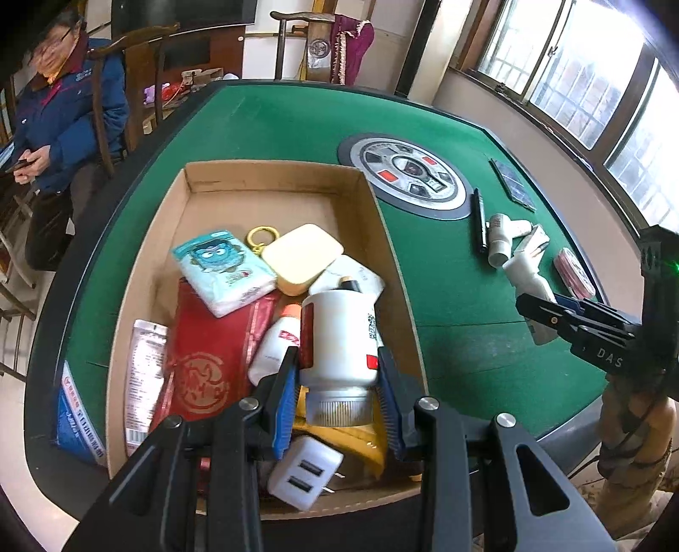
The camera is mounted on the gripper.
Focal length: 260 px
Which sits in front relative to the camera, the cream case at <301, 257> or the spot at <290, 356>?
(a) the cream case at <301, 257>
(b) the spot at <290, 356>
b
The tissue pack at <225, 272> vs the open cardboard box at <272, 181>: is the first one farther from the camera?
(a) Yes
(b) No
b
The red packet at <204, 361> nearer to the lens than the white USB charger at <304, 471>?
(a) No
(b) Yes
a
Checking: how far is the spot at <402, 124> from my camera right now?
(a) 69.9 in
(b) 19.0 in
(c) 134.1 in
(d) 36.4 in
b
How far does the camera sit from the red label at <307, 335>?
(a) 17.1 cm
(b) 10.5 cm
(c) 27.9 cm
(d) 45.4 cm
b
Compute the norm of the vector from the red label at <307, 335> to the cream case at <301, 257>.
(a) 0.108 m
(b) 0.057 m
a
